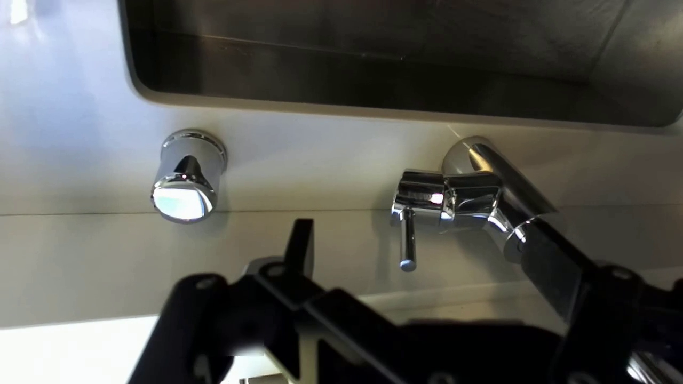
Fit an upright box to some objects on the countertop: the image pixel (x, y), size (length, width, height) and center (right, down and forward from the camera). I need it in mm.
- chrome cylindrical knob: [185, 188], [46, 38, 58], [-105, -16, 274] mm
- chrome cylindrical knob: [419, 197], [56, 29, 121], [50, 4, 298] mm

